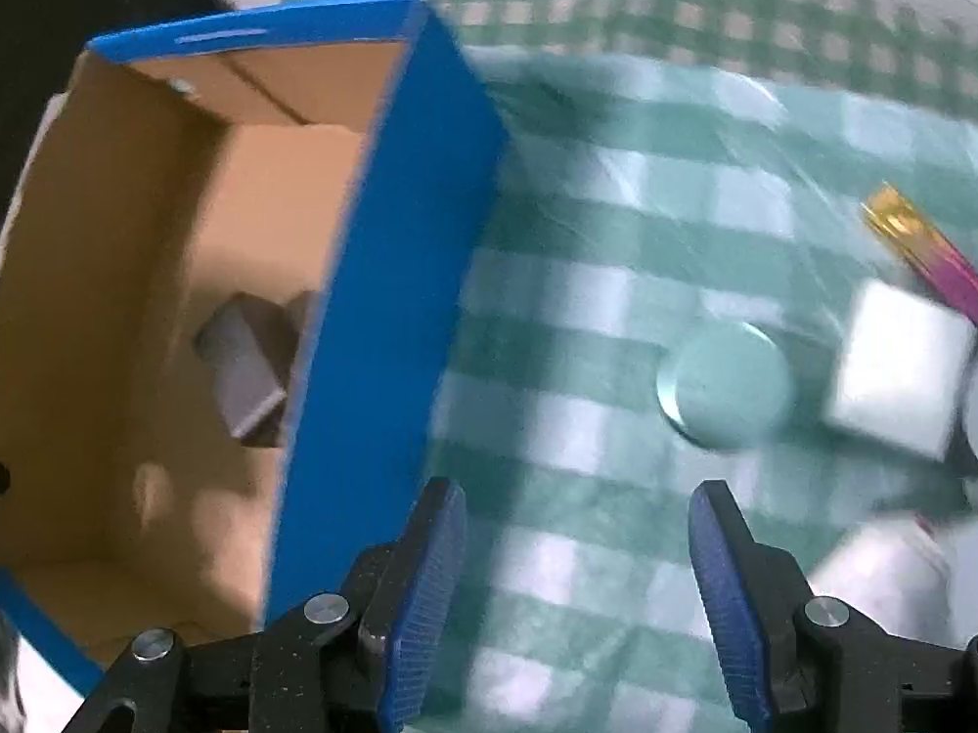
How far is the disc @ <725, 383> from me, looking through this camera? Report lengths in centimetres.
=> 18.7 cm
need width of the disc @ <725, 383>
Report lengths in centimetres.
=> 4.3 cm
